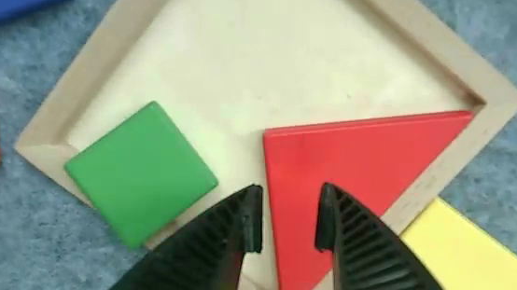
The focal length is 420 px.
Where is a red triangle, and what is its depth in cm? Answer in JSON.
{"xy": [355, 160], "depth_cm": 13.9}
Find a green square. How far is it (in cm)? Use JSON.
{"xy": [142, 171], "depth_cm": 13.7}
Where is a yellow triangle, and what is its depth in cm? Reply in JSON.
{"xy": [467, 263], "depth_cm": 14.5}
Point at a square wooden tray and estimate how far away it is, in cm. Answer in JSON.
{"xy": [122, 20], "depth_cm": 13.4}
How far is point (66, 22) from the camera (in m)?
0.14
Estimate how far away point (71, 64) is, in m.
0.14
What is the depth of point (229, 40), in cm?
14.1
